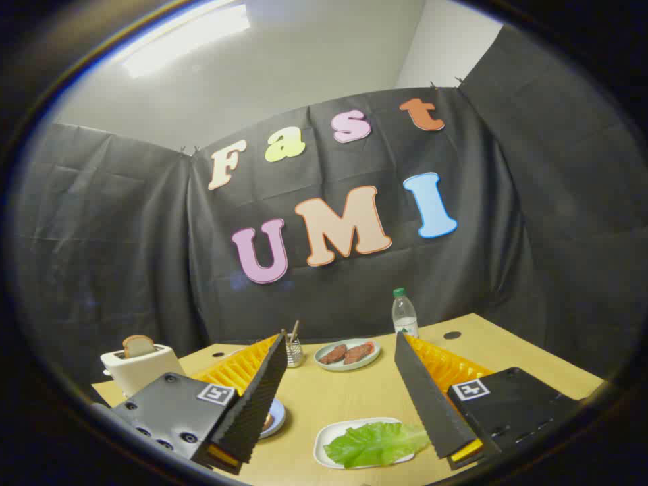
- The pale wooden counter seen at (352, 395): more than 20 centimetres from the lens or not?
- Yes.
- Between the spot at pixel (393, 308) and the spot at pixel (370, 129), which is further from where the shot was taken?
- The spot at pixel (370, 129).
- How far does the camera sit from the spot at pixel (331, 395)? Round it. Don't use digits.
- Forty centimetres.
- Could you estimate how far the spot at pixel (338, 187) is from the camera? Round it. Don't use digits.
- One hundred two centimetres.
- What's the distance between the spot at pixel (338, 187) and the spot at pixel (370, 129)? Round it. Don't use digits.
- Forty-three centimetres.
